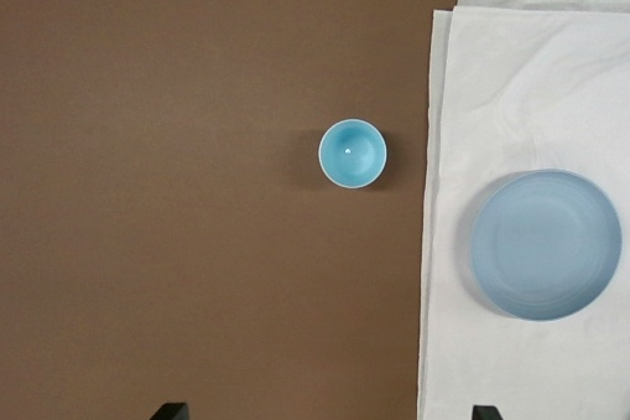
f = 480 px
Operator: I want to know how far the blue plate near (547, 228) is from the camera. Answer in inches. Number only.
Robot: 25
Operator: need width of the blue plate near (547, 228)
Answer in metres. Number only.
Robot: 0.20
